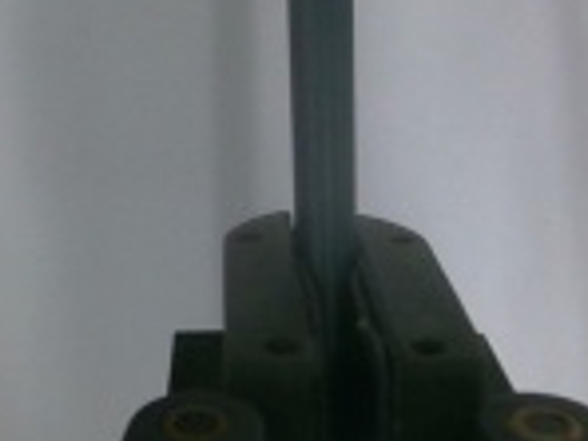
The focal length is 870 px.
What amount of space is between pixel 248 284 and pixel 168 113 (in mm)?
93

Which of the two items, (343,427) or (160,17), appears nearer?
(343,427)

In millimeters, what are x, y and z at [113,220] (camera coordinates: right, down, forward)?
(-38, 0, 178)

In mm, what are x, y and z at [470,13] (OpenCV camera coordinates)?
(35, -41, 174)

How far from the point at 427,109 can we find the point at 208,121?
4.4 centimetres

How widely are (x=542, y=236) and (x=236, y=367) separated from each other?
0.108m

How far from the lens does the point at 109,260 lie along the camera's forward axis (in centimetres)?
17.7

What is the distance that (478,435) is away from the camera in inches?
2.86

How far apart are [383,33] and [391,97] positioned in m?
0.013

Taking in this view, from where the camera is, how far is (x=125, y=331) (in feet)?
0.578

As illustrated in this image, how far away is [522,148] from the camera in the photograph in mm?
172

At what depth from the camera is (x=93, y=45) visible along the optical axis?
180 mm

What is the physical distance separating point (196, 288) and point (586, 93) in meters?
0.086

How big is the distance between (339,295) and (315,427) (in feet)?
0.069

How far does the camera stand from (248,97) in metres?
0.177

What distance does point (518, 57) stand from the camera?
0.173 metres

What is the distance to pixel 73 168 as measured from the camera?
0.179m

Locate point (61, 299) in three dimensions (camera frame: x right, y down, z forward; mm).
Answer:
(-49, 17, 177)

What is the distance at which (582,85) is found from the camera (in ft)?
0.564

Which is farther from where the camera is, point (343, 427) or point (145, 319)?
point (145, 319)
